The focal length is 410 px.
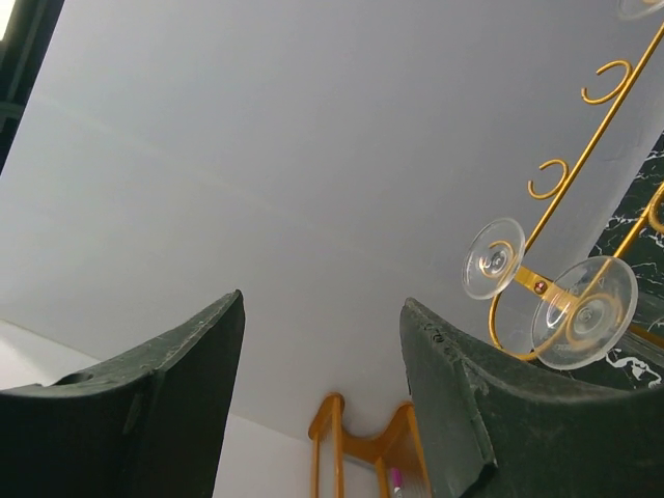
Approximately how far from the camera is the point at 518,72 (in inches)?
26.74

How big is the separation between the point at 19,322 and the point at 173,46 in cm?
55.2

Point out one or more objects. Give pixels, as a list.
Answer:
- rack [576, 167]

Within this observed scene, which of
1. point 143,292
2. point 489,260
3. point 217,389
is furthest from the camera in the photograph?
point 143,292

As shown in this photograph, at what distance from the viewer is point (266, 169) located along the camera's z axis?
27.48 inches

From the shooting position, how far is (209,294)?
2.390 feet

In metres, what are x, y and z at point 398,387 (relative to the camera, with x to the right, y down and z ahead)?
(0.141, 0.258, 0.772)

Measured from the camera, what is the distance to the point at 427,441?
107 mm

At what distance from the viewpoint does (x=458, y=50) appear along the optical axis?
0.672m

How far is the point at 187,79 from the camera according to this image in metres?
0.668

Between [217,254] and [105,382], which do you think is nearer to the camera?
[105,382]

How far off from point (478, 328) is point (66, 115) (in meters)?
0.809

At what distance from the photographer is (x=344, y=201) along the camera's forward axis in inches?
28.03

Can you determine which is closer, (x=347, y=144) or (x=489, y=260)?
(x=489, y=260)

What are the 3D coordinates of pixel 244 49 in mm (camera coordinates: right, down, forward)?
(-131, -332, 663)

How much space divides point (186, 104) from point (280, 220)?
0.248 meters

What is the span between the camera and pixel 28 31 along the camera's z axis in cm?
209.5

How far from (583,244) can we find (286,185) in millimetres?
536
